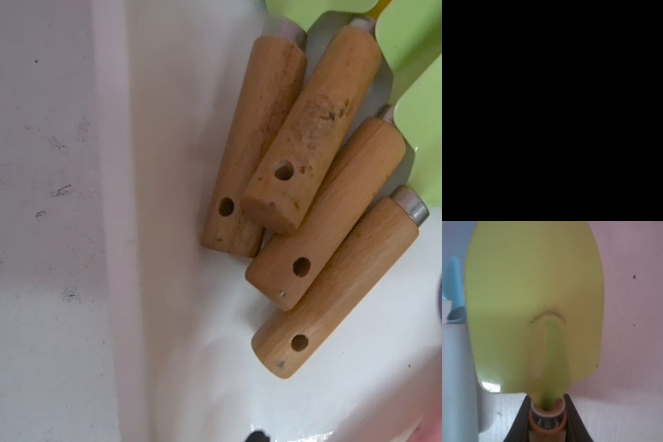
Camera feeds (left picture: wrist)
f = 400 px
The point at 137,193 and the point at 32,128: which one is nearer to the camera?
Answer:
point at 137,193
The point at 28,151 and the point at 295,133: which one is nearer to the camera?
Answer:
point at 295,133
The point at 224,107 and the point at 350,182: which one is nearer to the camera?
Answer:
point at 350,182
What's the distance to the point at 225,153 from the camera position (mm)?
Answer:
162
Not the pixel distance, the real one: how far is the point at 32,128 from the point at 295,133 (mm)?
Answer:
102
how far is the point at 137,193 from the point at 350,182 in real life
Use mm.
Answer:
78
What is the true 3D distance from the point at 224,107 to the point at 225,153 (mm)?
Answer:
24
